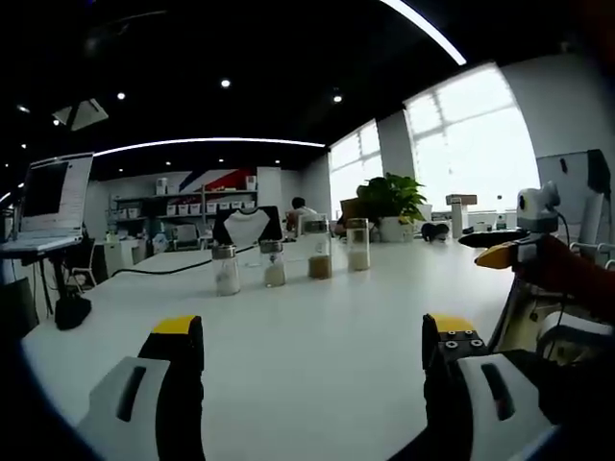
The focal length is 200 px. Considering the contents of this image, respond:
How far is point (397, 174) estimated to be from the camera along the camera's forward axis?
2775 millimetres

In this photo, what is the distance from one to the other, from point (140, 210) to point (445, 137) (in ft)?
18.356

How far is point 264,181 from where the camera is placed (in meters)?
5.282

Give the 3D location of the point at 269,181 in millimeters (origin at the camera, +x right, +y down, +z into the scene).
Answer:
(-1226, -1328, 5338)

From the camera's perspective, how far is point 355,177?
3783mm

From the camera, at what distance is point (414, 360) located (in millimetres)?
129

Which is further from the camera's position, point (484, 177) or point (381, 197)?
point (484, 177)

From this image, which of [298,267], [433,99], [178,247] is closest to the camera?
[298,267]

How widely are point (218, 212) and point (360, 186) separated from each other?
95.4cm

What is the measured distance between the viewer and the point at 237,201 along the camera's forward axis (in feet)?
16.084

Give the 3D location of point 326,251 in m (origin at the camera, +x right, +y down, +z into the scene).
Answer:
(0.025, 0.045, 0.417)

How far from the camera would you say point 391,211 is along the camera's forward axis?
38.34 inches

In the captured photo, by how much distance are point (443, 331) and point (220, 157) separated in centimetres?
576.6

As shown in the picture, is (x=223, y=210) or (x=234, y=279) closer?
(x=234, y=279)

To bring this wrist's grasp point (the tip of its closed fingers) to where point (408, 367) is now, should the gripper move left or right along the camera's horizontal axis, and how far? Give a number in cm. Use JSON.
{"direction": "right", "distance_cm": 7.9}

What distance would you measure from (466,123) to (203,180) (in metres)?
5.647

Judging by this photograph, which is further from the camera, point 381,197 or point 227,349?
point 381,197

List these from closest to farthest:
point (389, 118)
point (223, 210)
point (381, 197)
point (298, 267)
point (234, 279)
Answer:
point (234, 279), point (298, 267), point (381, 197), point (223, 210), point (389, 118)

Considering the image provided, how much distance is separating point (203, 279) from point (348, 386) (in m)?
0.434

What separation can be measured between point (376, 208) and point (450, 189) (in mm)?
1736

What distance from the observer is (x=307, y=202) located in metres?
5.657

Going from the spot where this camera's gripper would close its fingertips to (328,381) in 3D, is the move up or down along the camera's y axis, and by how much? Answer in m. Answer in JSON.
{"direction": "down", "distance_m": 0.065}

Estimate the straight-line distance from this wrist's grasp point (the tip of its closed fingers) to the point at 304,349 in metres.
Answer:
0.080

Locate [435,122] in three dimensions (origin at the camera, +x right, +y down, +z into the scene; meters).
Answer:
(1.622, -1.430, 2.063)

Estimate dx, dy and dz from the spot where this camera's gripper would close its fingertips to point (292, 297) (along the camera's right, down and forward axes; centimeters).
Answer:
(-3.3, 6.1, 19.4)

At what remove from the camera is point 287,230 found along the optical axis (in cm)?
315.8

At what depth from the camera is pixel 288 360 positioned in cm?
15.1
